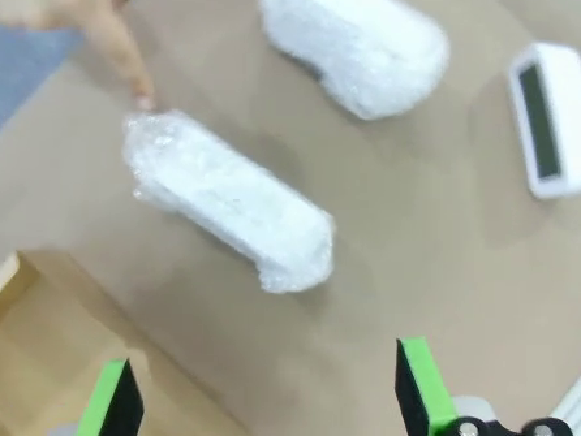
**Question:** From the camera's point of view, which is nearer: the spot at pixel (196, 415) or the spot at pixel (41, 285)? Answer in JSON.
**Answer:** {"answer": "spot at pixel (196, 415)"}

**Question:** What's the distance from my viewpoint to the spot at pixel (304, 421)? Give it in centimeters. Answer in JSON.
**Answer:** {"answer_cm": 40.1}

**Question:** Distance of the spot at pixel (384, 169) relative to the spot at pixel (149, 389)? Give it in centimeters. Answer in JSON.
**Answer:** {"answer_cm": 29.2}

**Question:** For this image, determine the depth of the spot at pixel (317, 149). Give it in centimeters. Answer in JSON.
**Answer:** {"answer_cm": 41.9}

